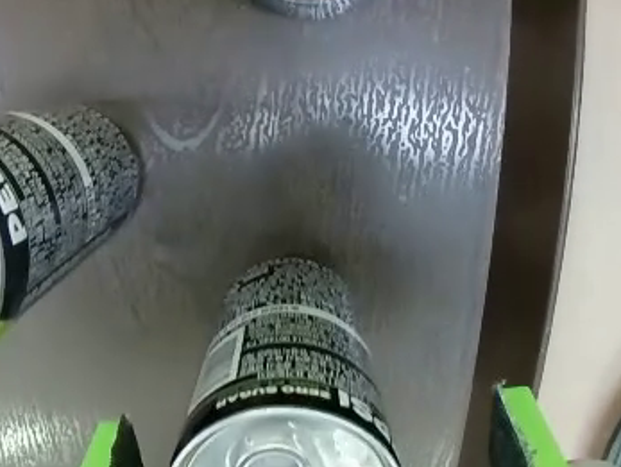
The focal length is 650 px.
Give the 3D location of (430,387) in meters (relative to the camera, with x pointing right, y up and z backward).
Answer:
(0.049, -0.062, -0.256)

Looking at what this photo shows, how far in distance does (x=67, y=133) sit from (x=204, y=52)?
2.62 inches

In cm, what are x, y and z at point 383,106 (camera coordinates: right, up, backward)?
(2.6, 4.5, -22.6)

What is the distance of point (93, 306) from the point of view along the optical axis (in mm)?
246

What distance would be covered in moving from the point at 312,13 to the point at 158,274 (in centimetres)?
11.2

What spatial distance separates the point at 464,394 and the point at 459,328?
0.031m

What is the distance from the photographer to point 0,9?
21.5 cm

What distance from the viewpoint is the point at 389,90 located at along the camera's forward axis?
0.225 meters

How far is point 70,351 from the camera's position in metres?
0.251

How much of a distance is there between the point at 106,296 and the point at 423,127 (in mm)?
136

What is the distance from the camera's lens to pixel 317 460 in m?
0.129

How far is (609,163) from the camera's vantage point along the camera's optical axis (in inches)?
9.30

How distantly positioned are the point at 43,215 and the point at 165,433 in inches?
5.99

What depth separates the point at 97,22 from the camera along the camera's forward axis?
21.7cm

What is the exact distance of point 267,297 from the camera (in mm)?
192

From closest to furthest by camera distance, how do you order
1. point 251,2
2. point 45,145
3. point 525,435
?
point 525,435
point 45,145
point 251,2

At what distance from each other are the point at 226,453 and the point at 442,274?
0.448 feet

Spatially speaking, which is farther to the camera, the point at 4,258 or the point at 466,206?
the point at 466,206

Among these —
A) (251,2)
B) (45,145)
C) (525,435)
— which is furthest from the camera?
(251,2)

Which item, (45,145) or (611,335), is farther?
(611,335)

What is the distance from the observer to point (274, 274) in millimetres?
213

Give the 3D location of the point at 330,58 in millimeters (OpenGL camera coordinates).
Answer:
(7, 61, -222)
